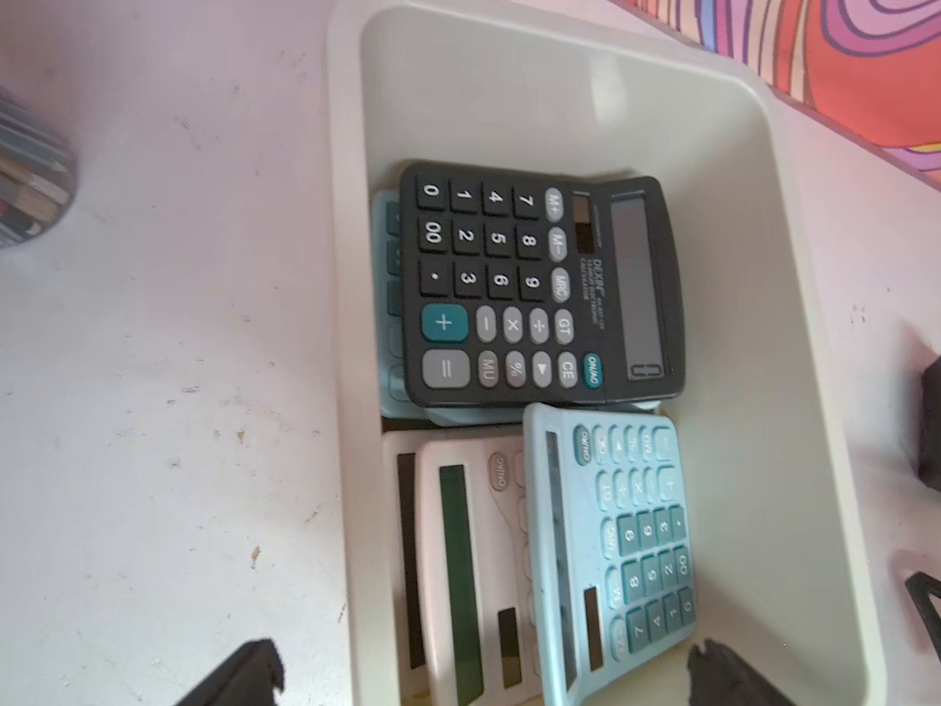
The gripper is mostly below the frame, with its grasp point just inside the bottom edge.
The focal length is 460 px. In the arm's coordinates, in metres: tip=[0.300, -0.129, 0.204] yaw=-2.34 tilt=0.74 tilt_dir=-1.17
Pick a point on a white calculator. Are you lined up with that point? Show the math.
White calculator: pixel (461, 574)
Where the gripper would land if it went straight down: (373, 564)
Error right in the picture ~ 0.030 m
Error up in the picture ~ 0.002 m
Picture right, in the arm's axes = (cos(yaw), sin(yaw)) = (cos(-2.34), sin(-2.34)) = (-0.696, -0.718)
Picture up, in the arm's axes = (-sin(yaw), cos(yaw)) = (0.718, -0.696)
Move = error right * picture right + error up * picture up = 0.030 * (-0.696, -0.718) + 0.002 * (0.718, -0.696) = (-0.019, -0.023) m
Target = tip + move = (0.300, -0.129) + (-0.019, -0.023) = (0.281, -0.152) m
Length of the move = sqrt((-0.019)**2 + (-0.023)**2) = 0.030 m
Lined up (within 0.02 m)? 0.030 >= 0.02, so no
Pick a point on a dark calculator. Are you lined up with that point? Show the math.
Dark calculator: pixel (532, 288)
Where the gripper would land if it went straight down: (373, 564)
Error right in the picture ~ 0.065 m
Error up in the picture ~ 0.134 m
Picture right, in the arm's axes = (cos(yaw), sin(yaw)) = (cos(-2.34), sin(-2.34)) = (-0.696, -0.718)
Picture up, in the arm's axes = (-sin(yaw), cos(yaw)) = (0.718, -0.696)
Move = error right * picture right + error up * picture up = 0.065 * (-0.696, -0.718) + 0.134 * (0.718, -0.696) = (0.051, -0.140) m
Target = tip + move = (0.300, -0.129) + (0.051, -0.140) = (0.351, -0.269) m
Length of the move = sqrt(0.051**2 + (-0.140)**2) = 0.149 m
Lined up (within 0.02 m)? 0.149 >= 0.02, so no
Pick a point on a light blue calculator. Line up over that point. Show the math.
Light blue calculator: pixel (611, 561)
Where the gripper would land if it went straight down: (373, 564)
Error right in the picture ~ 0.102 m
Error up in the picture ~ 0.007 m
Picture right, in the arm's axes = (cos(yaw), sin(yaw)) = (cos(-2.34), sin(-2.34)) = (-0.696, -0.718)
Picture up, in the arm's axes = (-sin(yaw), cos(yaw)) = (0.718, -0.696)
Move = error right * picture right + error up * picture up = 0.102 * (-0.696, -0.718) + 0.007 * (0.718, -0.696) = (-0.066, -0.078) m
Target = tip + move = (0.300, -0.129) + (-0.066, -0.078) = (0.234, -0.207) m
Length of the move = sqrt((-0.066)**2 + (-0.078)**2) = 0.102 m
Already lined up (within 0.02 m)? 0.102 >= 0.02, so no
